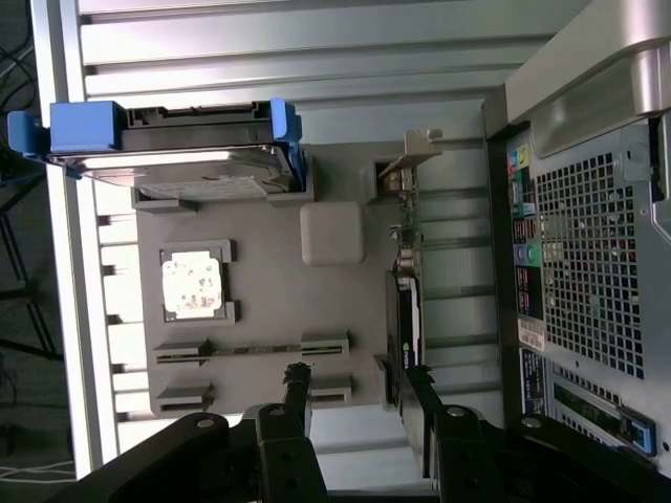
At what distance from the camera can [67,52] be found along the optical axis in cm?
32.6

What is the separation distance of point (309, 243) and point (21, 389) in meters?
1.376

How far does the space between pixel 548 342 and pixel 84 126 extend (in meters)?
0.292

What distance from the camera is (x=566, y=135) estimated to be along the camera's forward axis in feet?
0.781

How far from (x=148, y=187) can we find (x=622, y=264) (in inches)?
10.04

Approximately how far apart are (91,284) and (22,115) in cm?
19.9

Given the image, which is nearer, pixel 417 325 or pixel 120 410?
pixel 417 325

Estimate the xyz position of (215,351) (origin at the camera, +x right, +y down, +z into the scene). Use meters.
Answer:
(-0.091, 0.073, 0.315)

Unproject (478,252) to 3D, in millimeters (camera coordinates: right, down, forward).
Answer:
(117, -4, 333)

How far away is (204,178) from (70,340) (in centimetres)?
21.3

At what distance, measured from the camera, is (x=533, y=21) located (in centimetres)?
32.9

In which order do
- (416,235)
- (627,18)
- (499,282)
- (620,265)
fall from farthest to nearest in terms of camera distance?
(499,282), (416,235), (620,265), (627,18)

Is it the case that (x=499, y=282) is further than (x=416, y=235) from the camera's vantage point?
Yes

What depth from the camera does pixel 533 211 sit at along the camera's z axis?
283 mm

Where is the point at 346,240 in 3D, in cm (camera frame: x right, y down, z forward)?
(0.5, -0.7, 18.5)

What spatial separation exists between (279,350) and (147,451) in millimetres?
229

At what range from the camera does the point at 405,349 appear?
0.253m

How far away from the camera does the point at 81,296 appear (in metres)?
0.331

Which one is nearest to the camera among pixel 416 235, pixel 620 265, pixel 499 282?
pixel 620 265

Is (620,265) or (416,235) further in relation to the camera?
(416,235)

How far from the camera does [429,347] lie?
0.335 metres

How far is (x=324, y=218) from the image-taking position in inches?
7.30

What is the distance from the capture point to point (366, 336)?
0.329 metres
